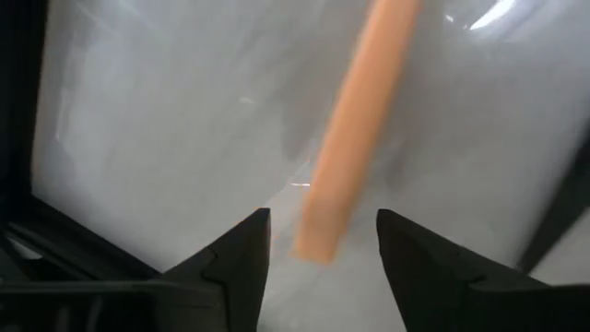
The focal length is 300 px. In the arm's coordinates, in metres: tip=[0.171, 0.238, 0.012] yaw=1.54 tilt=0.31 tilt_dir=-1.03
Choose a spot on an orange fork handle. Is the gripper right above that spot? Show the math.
Orange fork handle: at (349, 138)
Going straight down, the gripper lands at: (331, 199)
Error right in the picture ≈ 0.005 m
Error up in the picture ≈ 0.026 m
Picture right, in the arm's axes = (cos(yaw), sin(yaw)) = (cos(1.54), sin(1.54)) = (0.031, 1.000)
Picture up, in the arm's axes = (-sin(yaw), cos(yaw)) = (-1.000, 0.031)
Move = error right * picture right + error up * picture up = 0.005 * (0.031, 1.000) + 0.026 * (-1.000, 0.031) = (-0.026, 0.006) m
Target = tip + move = (0.171, 0.238) + (-0.026, 0.006) = (0.145, 0.244) m
Length of the move = sqrt((-0.026)^2 + 0.006^2) = 0.027 m
Lined up (within 0.02 m)? 0.027 >= 0.02, so no
